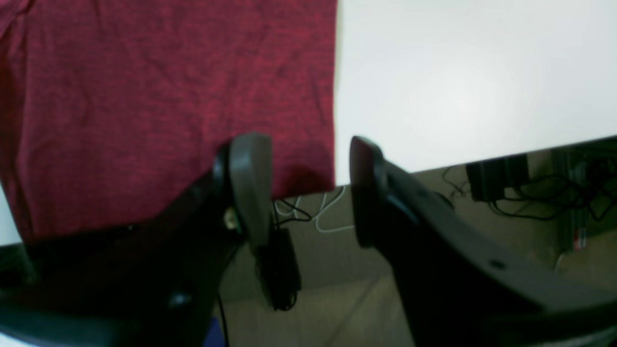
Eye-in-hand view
distance from camera to the point at (578,260)	107.5cm.
distance from camera to the point at (473,69)	13.9cm.
distance from camera to the point at (514,49)	14.0cm.
distance from camera to the point at (566,72)	14.3cm.
